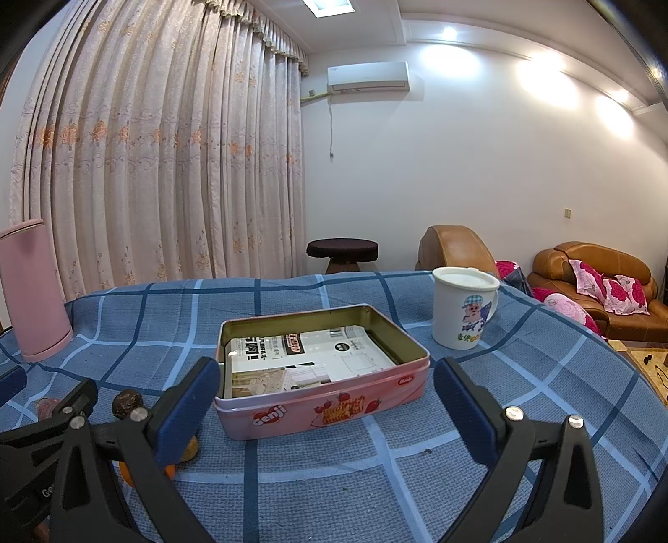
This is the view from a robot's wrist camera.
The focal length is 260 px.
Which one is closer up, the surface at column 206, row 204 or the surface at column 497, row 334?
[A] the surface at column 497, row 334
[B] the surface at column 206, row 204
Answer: A
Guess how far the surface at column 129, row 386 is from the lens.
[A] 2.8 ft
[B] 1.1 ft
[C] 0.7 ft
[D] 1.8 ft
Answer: C
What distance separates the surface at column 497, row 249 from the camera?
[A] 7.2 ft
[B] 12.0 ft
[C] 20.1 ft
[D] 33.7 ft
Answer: A
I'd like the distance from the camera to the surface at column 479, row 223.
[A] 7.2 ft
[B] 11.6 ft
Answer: A
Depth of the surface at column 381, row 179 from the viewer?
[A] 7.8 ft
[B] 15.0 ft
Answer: A
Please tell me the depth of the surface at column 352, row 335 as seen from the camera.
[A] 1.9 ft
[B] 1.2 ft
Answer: B
